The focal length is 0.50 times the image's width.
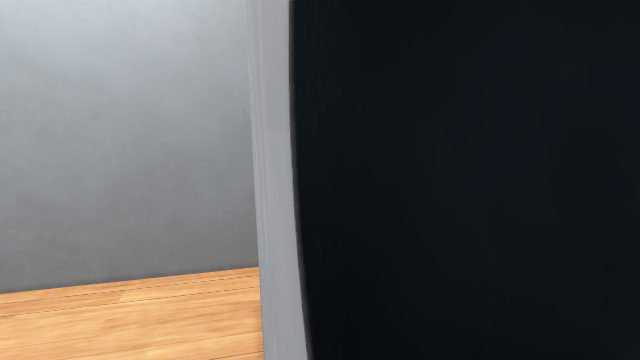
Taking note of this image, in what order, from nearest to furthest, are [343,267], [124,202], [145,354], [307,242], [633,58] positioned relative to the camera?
[633,58] < [343,267] < [307,242] < [145,354] < [124,202]

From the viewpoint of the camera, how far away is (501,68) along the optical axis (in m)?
0.162

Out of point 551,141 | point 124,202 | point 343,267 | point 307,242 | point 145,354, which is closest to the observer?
point 551,141

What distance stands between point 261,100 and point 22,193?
2.094m

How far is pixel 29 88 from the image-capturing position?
150.9 cm

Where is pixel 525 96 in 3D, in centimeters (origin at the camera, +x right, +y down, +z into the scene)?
(9.3, -3.8, 14.8)

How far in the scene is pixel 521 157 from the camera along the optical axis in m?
0.153

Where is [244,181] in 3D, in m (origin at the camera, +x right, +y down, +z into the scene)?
(-0.413, 0.008, 1.798)

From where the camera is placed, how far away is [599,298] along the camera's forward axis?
12.1 centimetres

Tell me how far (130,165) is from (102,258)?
52.4 centimetres

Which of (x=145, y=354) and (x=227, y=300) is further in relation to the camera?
(x=227, y=300)

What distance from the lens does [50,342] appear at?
1.310 meters

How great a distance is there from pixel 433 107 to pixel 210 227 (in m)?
1.757

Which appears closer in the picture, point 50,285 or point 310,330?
point 310,330

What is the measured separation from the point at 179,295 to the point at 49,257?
70.5 centimetres

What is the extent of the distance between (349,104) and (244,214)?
1.526m

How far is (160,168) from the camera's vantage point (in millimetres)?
1696

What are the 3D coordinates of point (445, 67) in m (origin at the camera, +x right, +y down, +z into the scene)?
(0.079, -0.071, 0.207)

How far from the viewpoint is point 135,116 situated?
1622mm

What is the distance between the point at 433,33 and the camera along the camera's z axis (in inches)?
8.59

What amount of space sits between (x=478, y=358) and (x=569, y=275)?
0.088 meters

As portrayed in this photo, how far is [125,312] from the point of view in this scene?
1499 mm

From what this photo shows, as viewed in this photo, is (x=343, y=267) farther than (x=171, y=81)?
No
